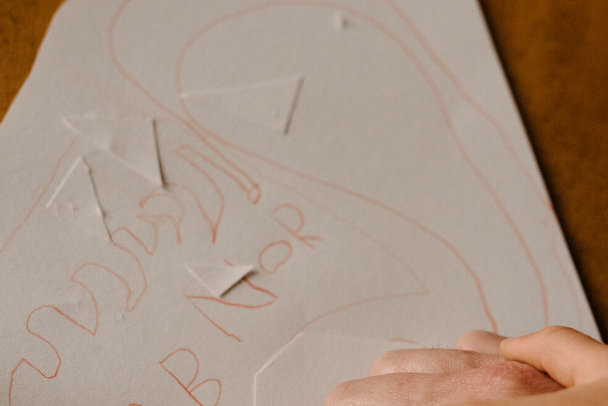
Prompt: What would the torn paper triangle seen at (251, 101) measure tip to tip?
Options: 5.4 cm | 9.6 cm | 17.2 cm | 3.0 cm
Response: 3.0 cm

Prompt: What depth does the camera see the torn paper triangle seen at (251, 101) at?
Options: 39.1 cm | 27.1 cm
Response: 27.1 cm

